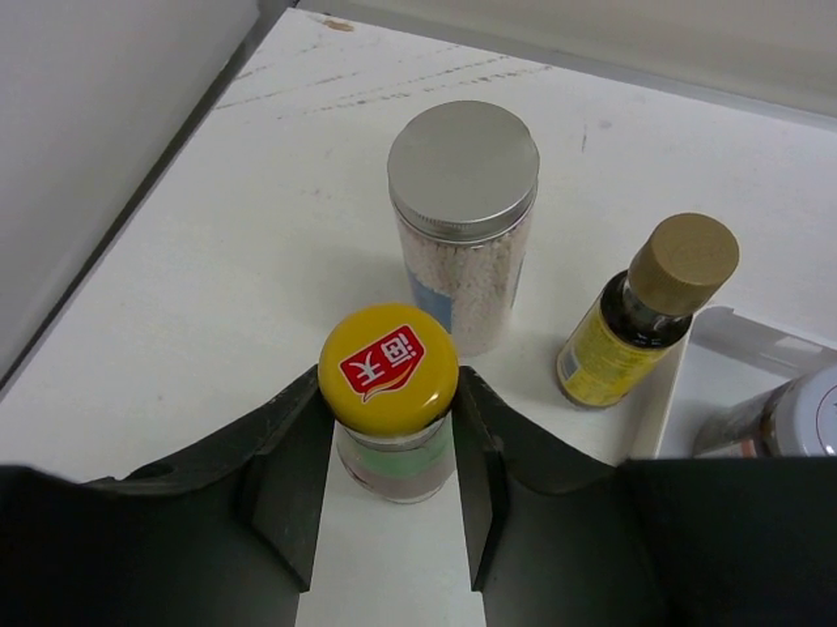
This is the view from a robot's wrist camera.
Q1. would the yellow cap at (387, 371) be more than 0.02 m across
(A) Yes
(B) No
A1. A

Q2. Can you tell how far the yellow cap at (387, 371) is from the camera?
(A) 0.06 m
(B) 0.12 m
A2. B

Q3. What's the camera depth reading for the silver-lidded jar at (463, 166)?
(A) 0.05 m
(B) 0.10 m
(C) 0.19 m
A3. C

